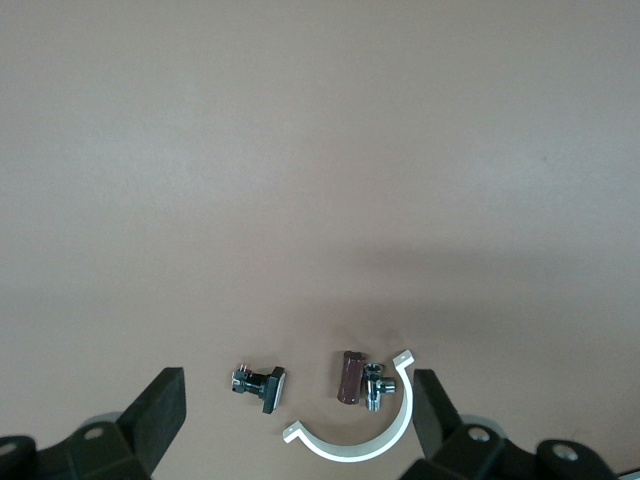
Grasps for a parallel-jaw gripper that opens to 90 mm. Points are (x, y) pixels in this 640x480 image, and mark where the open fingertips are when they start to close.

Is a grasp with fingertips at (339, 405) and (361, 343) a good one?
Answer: Yes

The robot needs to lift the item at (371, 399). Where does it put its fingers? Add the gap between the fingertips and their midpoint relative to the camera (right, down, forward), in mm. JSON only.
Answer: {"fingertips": [[335, 362], [391, 397]], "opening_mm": 90, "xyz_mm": [53, 179, 508]}

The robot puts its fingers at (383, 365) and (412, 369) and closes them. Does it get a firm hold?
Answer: Yes

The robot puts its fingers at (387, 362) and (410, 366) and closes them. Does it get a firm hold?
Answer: Yes

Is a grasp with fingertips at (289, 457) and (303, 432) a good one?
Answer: No

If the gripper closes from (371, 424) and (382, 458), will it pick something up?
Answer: Yes

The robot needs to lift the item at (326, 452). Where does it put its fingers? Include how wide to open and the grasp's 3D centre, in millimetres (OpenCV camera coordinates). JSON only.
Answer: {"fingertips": [[342, 430], [352, 470]], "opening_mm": 59, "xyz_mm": [33, 277, 518]}

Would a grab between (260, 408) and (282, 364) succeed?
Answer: Yes

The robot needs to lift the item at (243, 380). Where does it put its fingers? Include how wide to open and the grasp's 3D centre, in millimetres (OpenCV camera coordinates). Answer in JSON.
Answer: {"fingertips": [[255, 416], [264, 355]], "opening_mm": 85, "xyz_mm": [-82, 185, 502]}

